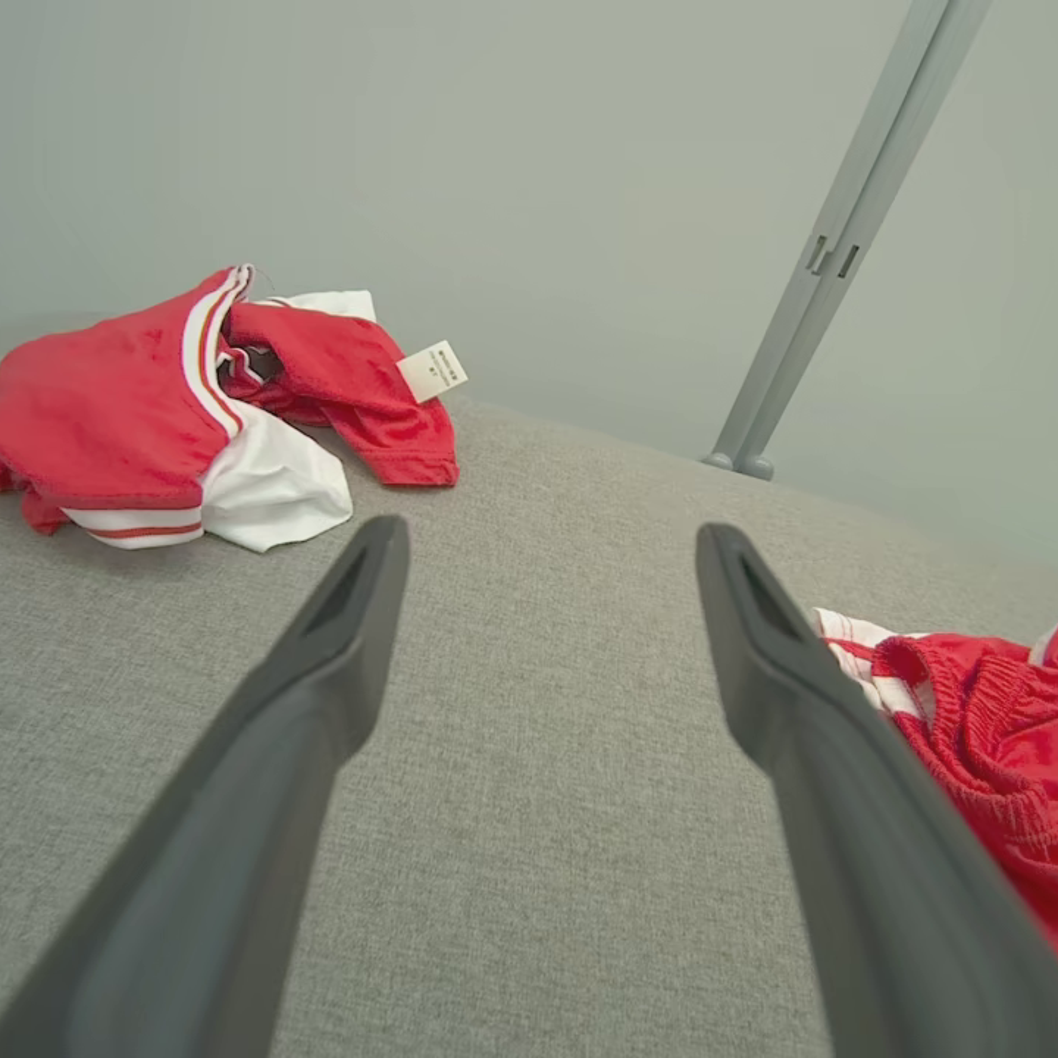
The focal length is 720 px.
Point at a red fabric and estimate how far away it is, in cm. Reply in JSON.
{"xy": [337, 387], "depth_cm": 36.1}
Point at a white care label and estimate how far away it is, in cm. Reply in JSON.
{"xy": [429, 369], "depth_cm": 38.2}
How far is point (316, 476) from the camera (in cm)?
33.1
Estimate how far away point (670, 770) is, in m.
0.264
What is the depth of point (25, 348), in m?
0.317
